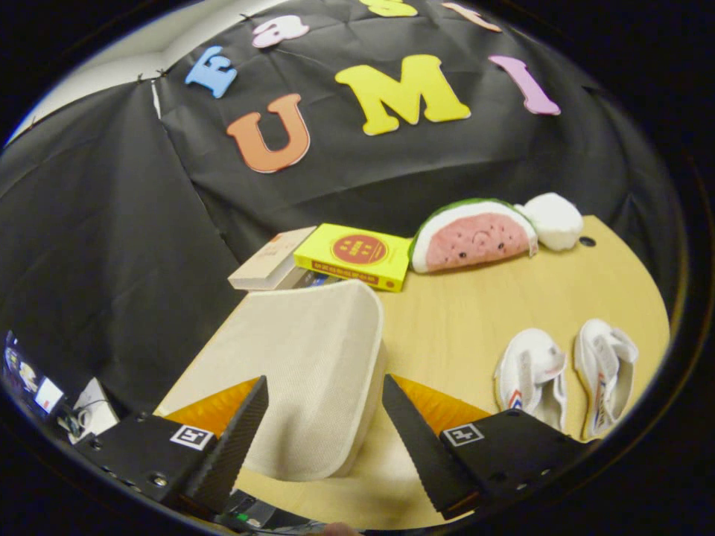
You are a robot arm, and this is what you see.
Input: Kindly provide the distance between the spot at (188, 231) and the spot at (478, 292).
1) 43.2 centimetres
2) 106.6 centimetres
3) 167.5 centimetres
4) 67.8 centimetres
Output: 2
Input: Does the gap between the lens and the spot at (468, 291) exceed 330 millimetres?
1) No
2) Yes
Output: 2
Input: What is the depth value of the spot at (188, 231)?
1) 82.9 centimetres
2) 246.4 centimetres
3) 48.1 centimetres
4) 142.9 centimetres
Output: 1
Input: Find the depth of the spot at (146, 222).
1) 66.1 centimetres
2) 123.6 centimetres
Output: 1
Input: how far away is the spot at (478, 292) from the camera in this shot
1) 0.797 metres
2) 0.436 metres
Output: 2
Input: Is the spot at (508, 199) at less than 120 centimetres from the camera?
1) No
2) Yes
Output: 2
